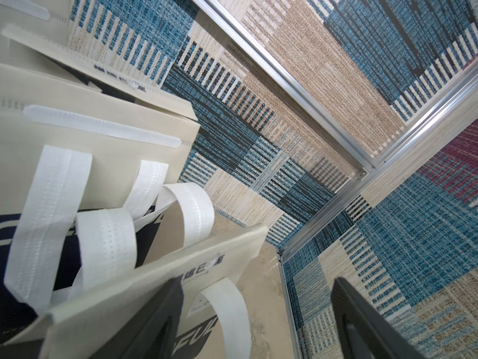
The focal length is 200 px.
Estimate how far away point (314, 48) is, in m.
0.44
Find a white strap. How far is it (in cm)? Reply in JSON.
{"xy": [64, 166], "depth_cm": 13.3}
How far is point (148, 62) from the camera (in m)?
0.45
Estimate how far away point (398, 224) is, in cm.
46.6
